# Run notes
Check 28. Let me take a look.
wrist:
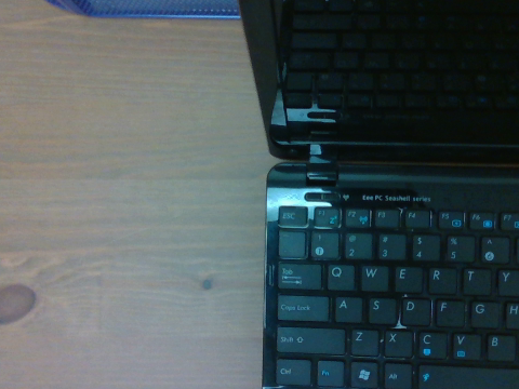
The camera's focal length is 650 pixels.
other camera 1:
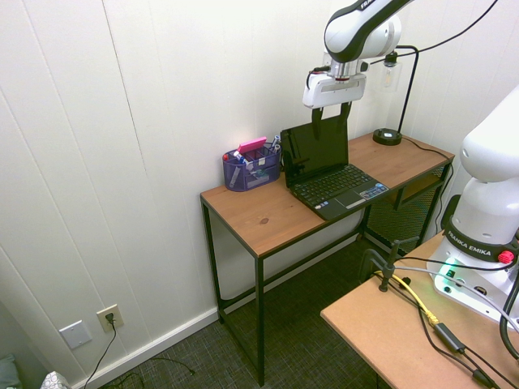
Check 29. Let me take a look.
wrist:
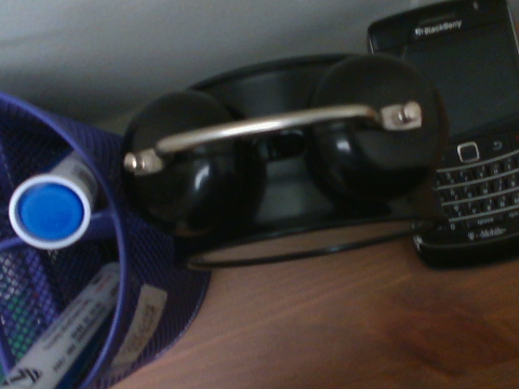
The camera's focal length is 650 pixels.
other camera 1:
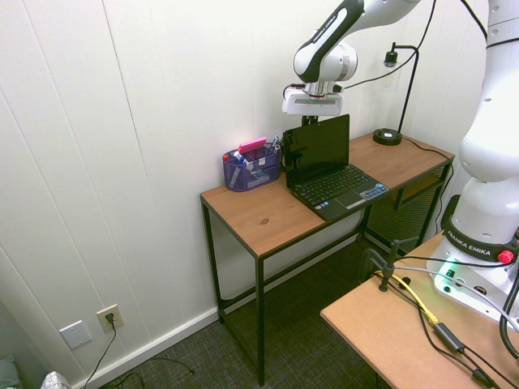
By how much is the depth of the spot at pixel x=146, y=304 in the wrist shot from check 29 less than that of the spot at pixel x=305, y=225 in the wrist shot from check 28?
5.3 in.
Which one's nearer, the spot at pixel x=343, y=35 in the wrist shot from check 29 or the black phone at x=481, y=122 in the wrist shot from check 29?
The black phone at x=481, y=122 in the wrist shot from check 29.
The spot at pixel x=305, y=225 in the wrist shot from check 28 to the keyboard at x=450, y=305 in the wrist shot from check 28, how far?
About 3.3 in.
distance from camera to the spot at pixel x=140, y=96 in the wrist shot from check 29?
About 11.5 in.
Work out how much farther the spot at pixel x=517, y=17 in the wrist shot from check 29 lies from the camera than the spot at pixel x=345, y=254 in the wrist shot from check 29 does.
About 3.7 in.
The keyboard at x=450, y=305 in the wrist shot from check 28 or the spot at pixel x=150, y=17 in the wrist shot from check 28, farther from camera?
The spot at pixel x=150, y=17 in the wrist shot from check 28.
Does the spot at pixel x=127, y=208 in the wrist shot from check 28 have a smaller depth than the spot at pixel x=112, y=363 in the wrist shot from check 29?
No.
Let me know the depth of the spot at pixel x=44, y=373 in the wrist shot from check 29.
About 7.0 in.
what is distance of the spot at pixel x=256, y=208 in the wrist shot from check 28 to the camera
About 14.7 in.
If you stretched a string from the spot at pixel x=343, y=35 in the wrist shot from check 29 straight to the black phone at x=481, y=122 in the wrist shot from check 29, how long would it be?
About 3.2 in.
